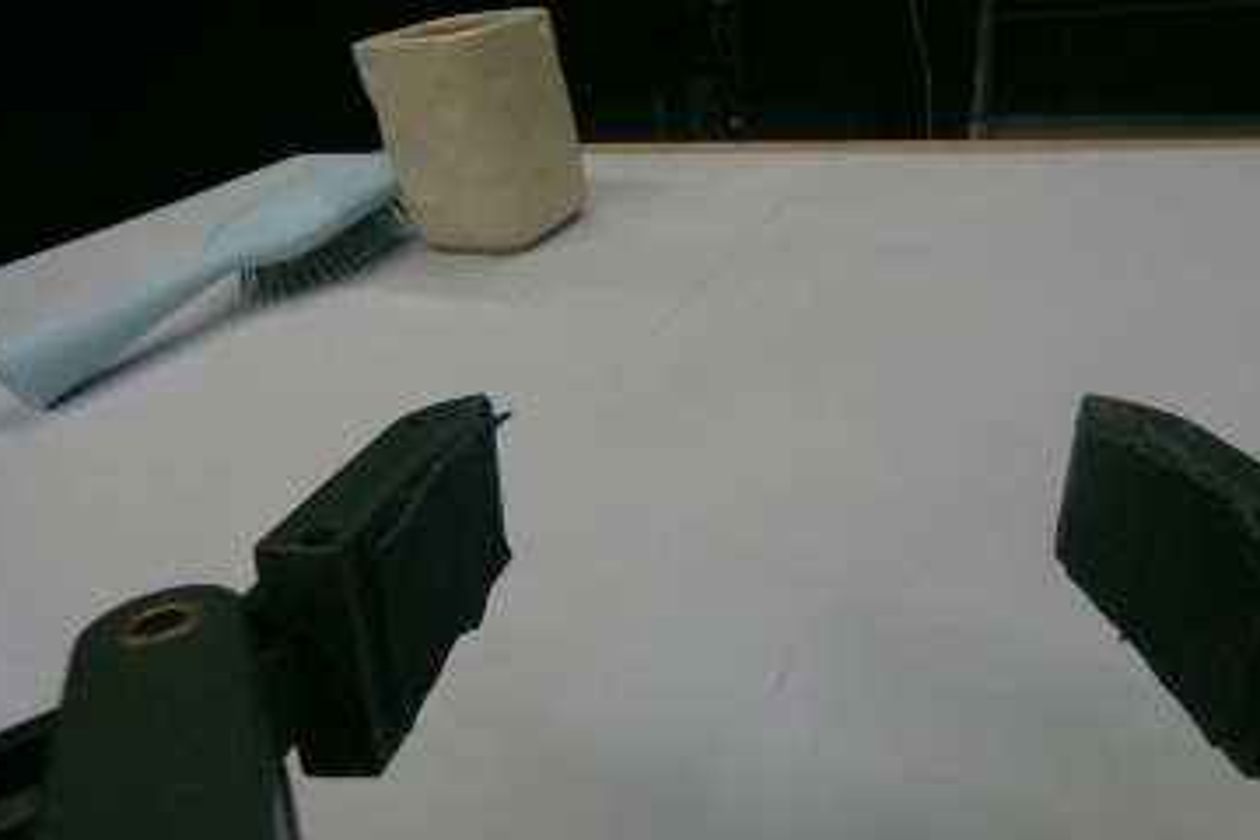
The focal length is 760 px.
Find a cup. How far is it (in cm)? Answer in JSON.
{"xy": [460, 75], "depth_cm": 35.2}
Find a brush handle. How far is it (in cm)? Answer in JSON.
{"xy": [43, 358], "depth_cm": 31.4}
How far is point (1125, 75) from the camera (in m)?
1.472
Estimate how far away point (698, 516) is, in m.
0.213
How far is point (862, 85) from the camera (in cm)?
166.1
